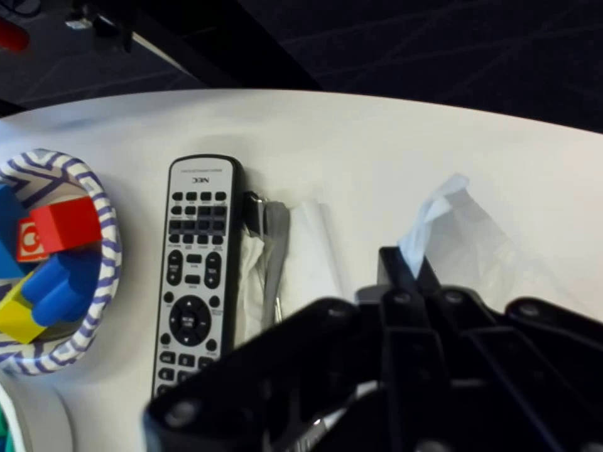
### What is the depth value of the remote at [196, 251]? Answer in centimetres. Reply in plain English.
The scene depth at the remote at [196, 251] is 27.3 centimetres.

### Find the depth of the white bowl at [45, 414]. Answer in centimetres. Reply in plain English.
The z-distance from the camera to the white bowl at [45, 414] is 29.8 centimetres.

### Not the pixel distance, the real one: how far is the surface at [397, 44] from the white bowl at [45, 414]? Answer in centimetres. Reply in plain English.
The surface at [397, 44] and the white bowl at [45, 414] are 95.4 centimetres apart.

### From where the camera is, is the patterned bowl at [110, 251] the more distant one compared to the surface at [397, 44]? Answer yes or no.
no

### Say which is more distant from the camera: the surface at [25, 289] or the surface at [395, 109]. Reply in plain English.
Ranking the surface at [25, 289] and the surface at [395, 109] by depth, the farther comes out as the surface at [25, 289].

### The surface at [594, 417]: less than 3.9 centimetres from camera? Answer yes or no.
no

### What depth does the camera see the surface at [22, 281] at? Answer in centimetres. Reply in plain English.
Measured from the camera, the surface at [22, 281] is 31.9 centimetres away.

